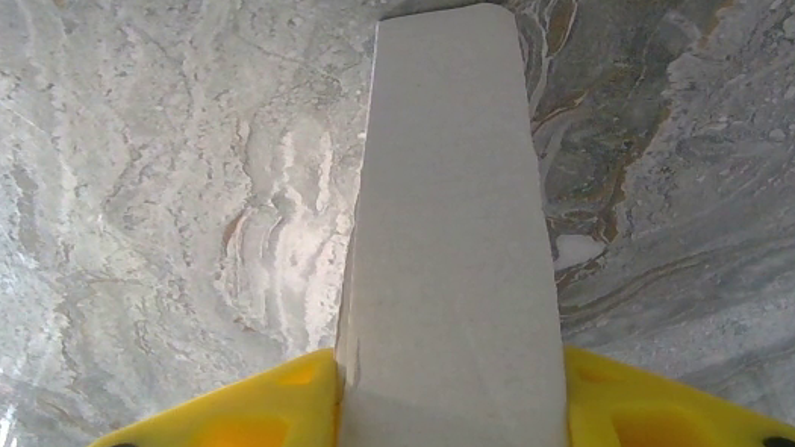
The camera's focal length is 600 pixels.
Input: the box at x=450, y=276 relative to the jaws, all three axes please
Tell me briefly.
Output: Go 0 centimetres to the right, 2 centimetres up and 0 centimetres forward.
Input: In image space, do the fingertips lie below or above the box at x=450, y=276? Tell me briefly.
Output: The fingertips appear below the box at x=450, y=276 in the 2D image.
